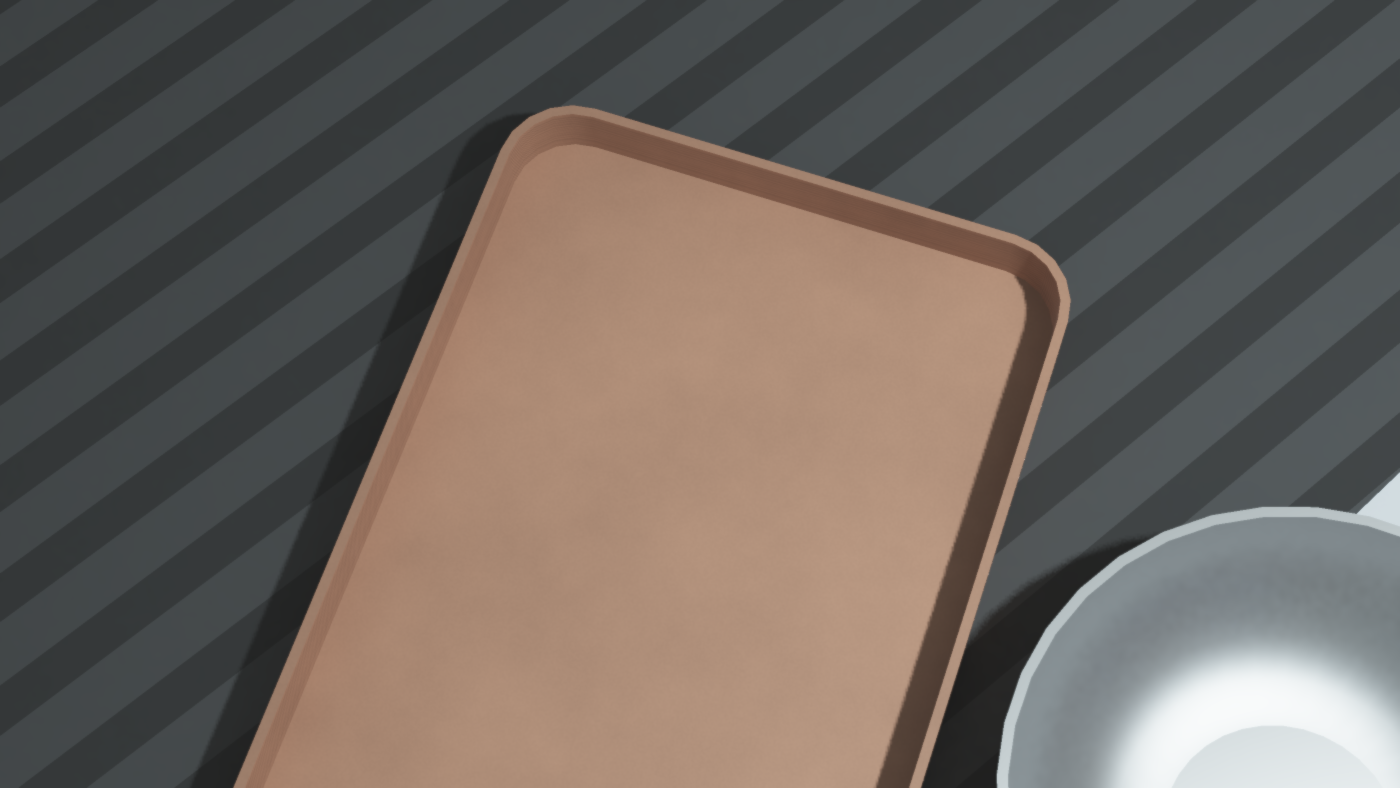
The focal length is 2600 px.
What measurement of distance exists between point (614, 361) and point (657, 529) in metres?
0.06

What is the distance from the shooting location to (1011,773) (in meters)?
0.72

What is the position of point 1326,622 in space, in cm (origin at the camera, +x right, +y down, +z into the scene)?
(18.5, 6.7, 76.6)

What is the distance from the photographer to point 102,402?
2.668 ft

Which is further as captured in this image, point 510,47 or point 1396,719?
point 510,47

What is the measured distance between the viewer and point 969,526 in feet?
2.60

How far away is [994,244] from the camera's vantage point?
2.662 ft

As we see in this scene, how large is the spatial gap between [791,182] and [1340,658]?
8.76 inches

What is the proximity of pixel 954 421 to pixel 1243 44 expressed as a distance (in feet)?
0.56

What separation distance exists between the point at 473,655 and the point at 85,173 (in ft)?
0.69

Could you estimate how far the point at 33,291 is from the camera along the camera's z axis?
82.8 centimetres

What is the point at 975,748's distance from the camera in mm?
769

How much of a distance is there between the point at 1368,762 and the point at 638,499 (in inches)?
9.08

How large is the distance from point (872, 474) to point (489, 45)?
197 mm

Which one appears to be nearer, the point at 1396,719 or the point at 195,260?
the point at 1396,719

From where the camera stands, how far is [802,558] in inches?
31.05

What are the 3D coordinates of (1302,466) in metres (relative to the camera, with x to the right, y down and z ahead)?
(0.186, 0.022, 0.802)

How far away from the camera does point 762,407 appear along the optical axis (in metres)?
0.81

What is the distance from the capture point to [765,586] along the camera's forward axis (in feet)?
2.58

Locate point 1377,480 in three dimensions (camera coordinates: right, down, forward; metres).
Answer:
(0.209, 0.027, 0.800)
